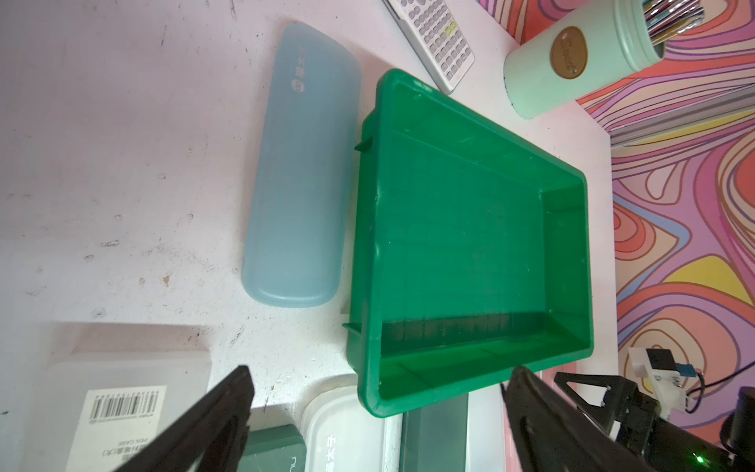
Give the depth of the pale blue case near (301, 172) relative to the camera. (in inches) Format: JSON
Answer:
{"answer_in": 8.2}
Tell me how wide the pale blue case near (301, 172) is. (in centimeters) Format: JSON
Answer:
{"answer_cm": 7.6}
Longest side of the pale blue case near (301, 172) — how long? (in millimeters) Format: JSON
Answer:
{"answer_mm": 216}
